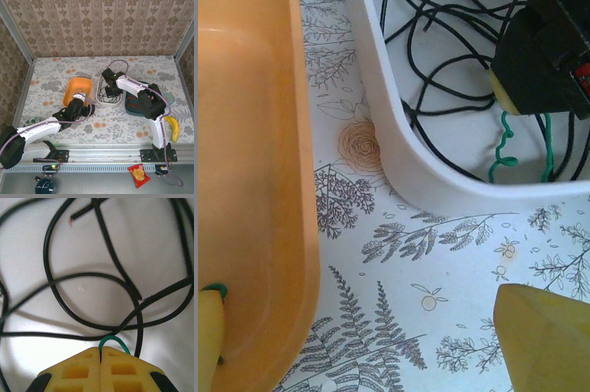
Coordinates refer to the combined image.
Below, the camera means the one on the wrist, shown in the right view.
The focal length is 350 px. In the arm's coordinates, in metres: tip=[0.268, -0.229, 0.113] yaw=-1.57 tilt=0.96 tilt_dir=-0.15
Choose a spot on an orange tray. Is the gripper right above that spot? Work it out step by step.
Orange tray: at (306, 231)
Going straight down, the gripper lands at: (319, 333)
Gap right in the image ≈ -0.013 m
Gap up in the image ≈ 0.031 m
Image right, in the arm's axes = (cos(yaw), sin(yaw)) = (cos(-1.57), sin(-1.57)) = (0.001, -1.000)
Image up, in the arm's axes = (-sin(yaw), cos(yaw)) = (1.000, 0.001)
Move = gap right · image right + gap up · image up = -0.013 · (0.001, -1.000) + 0.031 · (1.000, 0.001) = (0.031, 0.013) m
Target = tip + move = (0.268, -0.229) + (0.031, 0.013) = (0.299, -0.216) m
Length of the move = √(0.031² + 0.013²) = 0.034 m
Lined up (within 0.02 m)? 0.034 ≥ 0.02, so no
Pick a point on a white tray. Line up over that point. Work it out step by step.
White tray: at (421, 177)
Going straight down, the gripper lands at: (319, 333)
Gap right in the image ≈ 0.043 m
Gap up in the image ≈ 0.068 m
Image right, in the arm's axes = (cos(yaw), sin(yaw)) = (cos(-1.57), sin(-1.57)) = (0.001, -1.000)
Image up, in the arm's axes = (-sin(yaw), cos(yaw)) = (1.000, 0.001)
Move = gap right · image right + gap up · image up = 0.043 · (0.001, -1.000) + 0.068 · (1.000, 0.001) = (0.068, -0.043) m
Target = tip + move = (0.268, -0.229) + (0.068, -0.043) = (0.336, -0.272) m
Length of the move = √(0.068² + (-0.043)²) = 0.080 m
Lined up before the move (within 0.02 m)? 0.080 ≥ 0.02, so no
